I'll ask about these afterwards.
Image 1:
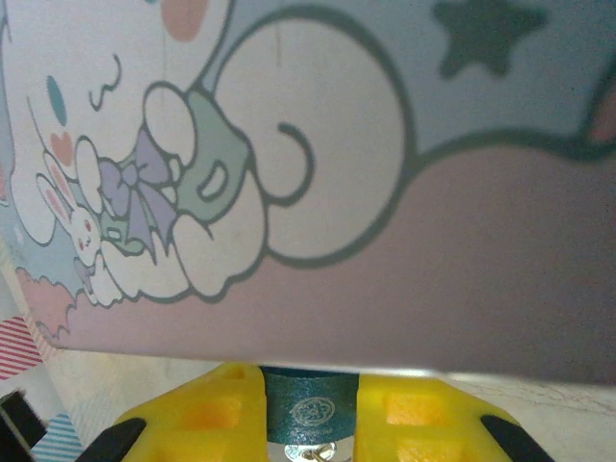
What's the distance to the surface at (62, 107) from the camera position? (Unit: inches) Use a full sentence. Along the camera's viewing axis, the surface at (62, 107) is 2.6in out.
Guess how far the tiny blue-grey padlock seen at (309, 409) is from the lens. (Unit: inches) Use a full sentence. The estimated depth of the tiny blue-grey padlock seen at (309, 409) from the camera is 3.2in.
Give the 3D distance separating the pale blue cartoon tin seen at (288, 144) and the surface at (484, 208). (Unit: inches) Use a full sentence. The direct distance between the pale blue cartoon tin seen at (288, 144) and the surface at (484, 208) works out to 0.9in.
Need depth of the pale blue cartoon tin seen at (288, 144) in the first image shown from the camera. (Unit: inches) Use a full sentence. The pale blue cartoon tin seen at (288, 144) in the first image shown appears at a camera distance of 1.9in.
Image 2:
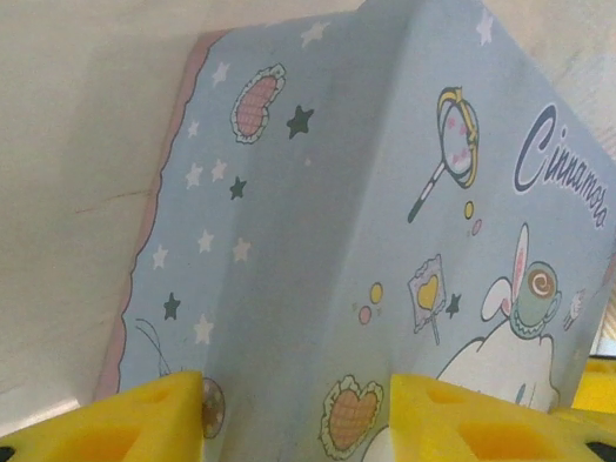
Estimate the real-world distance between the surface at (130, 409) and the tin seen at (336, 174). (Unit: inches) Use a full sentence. The Euclidean distance from the surface at (130, 409) to the tin seen at (336, 174) measures 2.0in.
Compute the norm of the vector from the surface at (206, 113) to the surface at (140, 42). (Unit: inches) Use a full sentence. The Euclidean distance from the surface at (206, 113) to the surface at (140, 42) measures 1.0in.
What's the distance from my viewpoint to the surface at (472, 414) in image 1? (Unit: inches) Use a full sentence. The surface at (472, 414) in image 1 sits 2.4in from the camera.
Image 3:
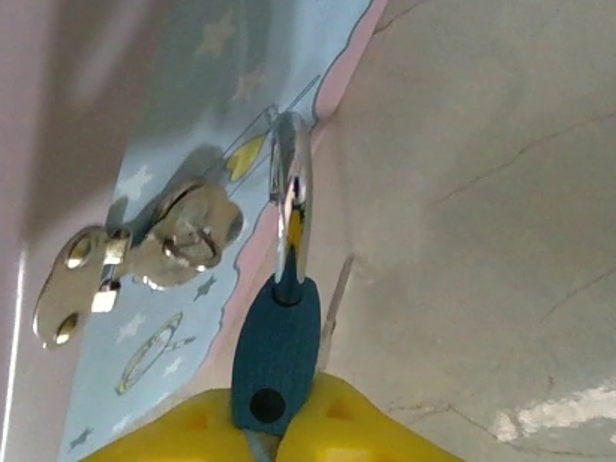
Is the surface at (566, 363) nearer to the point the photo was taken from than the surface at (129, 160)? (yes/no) no
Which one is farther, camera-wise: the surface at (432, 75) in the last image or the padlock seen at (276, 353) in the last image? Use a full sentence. Comparing how far the surface at (432, 75) in the last image and the padlock seen at (276, 353) in the last image are from the camera, the farther is the surface at (432, 75) in the last image.
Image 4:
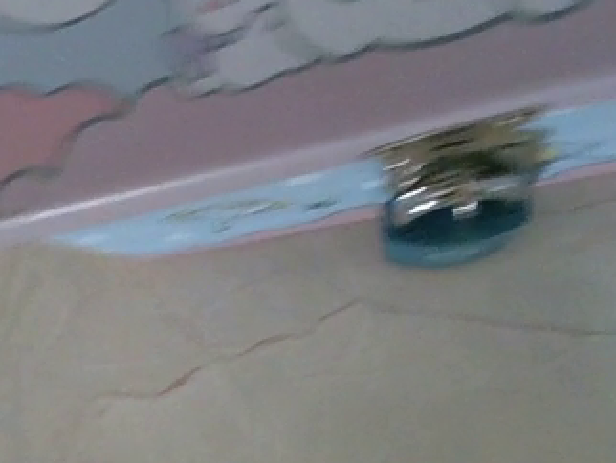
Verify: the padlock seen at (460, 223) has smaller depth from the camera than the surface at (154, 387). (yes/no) yes
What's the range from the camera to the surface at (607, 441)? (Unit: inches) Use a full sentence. The distance from the camera to the surface at (607, 441) is 5.9in.
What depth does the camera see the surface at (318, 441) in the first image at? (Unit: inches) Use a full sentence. From the lens, the surface at (318, 441) in the first image is about 3.3in away.
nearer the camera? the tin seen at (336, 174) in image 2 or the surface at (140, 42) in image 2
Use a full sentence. Between the tin seen at (336, 174) in image 2 and the surface at (140, 42) in image 2, the one closer to the camera is the tin seen at (336, 174) in image 2.
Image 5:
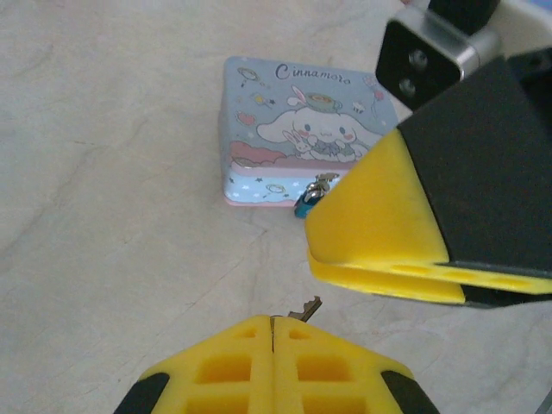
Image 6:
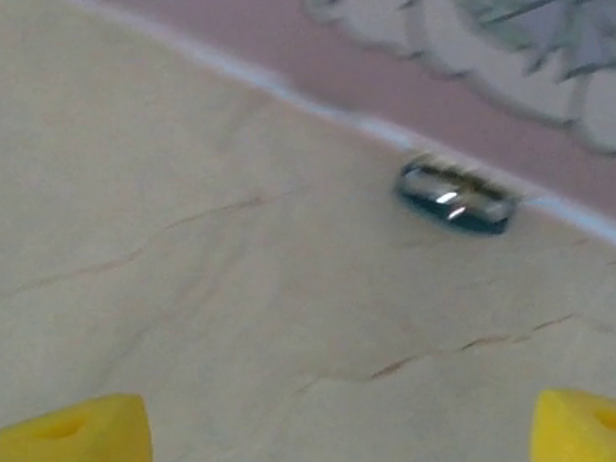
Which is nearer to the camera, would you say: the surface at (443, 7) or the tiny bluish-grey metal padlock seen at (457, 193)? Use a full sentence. Of the surface at (443, 7) and the tiny bluish-grey metal padlock seen at (457, 193), the shallower in depth is the surface at (443, 7).
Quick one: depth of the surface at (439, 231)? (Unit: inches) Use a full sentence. The surface at (439, 231) is at a depth of 6.4in.
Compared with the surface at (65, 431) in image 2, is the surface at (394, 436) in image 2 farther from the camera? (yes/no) yes
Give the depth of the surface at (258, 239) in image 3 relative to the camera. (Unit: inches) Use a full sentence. Seen from the camera, the surface at (258, 239) in image 3 lies at a depth of 5.3in.
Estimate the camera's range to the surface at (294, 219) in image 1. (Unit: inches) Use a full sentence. The camera sees the surface at (294, 219) in image 1 at a depth of 2.0in.
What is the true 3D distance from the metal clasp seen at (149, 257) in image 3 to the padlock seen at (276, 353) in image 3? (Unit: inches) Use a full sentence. Between the metal clasp seen at (149, 257) in image 3 and the padlock seen at (276, 353) in image 3, the distance is 0.9in.
